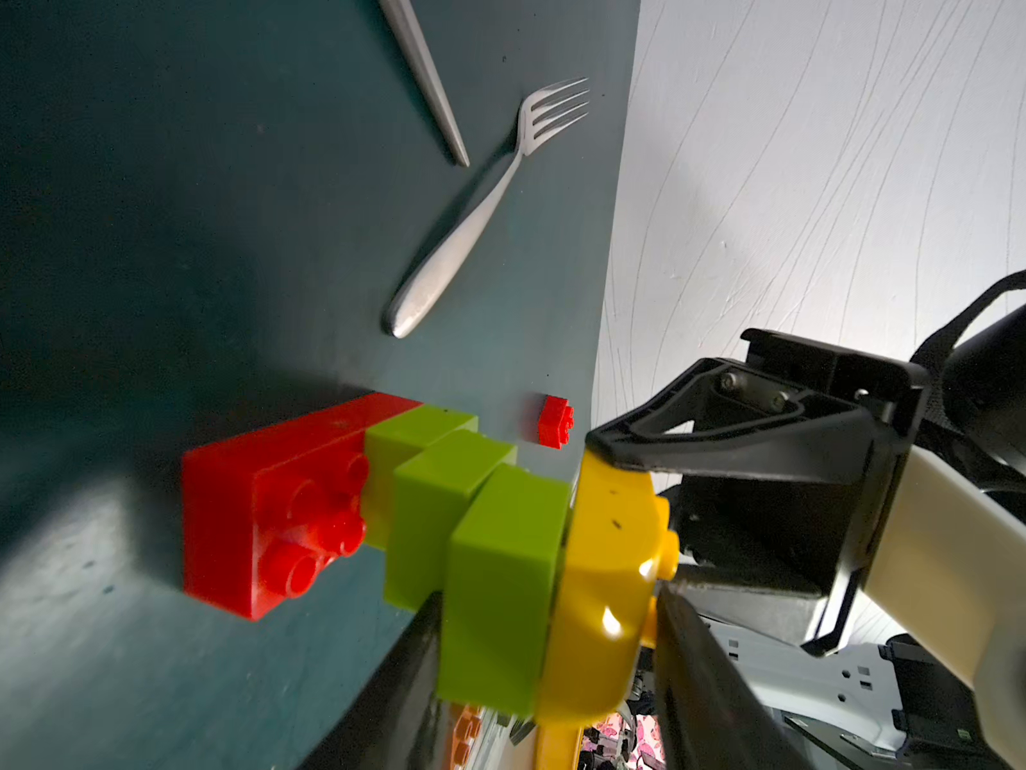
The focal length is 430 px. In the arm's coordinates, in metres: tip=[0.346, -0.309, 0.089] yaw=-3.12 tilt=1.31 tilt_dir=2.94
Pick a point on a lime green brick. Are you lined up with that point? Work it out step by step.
Lime green brick: at (438, 479)
Spot straight below the gripper: (354, 553)
Offset right in the picture: about 0.009 m
Offset up in the picture: about 0.025 m
Picture right, in the arm's axes = (cos(yaw), sin(yaw)) = (cos(-3.12), sin(-3.12)) = (-1.000, -0.022)
Picture up, in the arm's axes = (-sin(yaw), cos(yaw)) = (0.022, -1.000)
Move = offset right * picture right + offset up * picture up = 0.009 * (-1.000, -0.022) + 0.025 * (0.022, -1.000) = (-0.008, -0.025) m
Goal = tip + move = (0.346, -0.309) + (-0.008, -0.025) = (0.338, -0.334) m
Distance to move = sqrt((-0.008)^2 + (-0.025)^2) = 0.026 m
Lined up (within 0.02 m)? 0.026 >= 0.02, so no
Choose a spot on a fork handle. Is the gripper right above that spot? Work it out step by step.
Fork handle: at (434, 274)
Spot straight below the gripper: (354, 553)
Offset right in the picture: about 0.090 m
Offset up in the picture: about 0.023 m
Picture right, in the arm's axes = (cos(yaw), sin(yaw)) = (cos(-3.12), sin(-3.12)) = (-1.000, -0.022)
Picture up, in the arm's axes = (-sin(yaw), cos(yaw)) = (0.022, -1.000)
Move = offset right * picture right + offset up * picture up = 0.090 * (-1.000, -0.022) + 0.023 * (0.022, -1.000) = (-0.089, -0.025) m
Goal = tip + move = (0.346, -0.309) + (-0.089, -0.025) = (0.257, -0.334) m
Distance to move = sqrt((-0.089)^2 + (-0.025)^2) = 0.092 m
Lined up (within 0.02 m)? 0.092 >= 0.02, so no
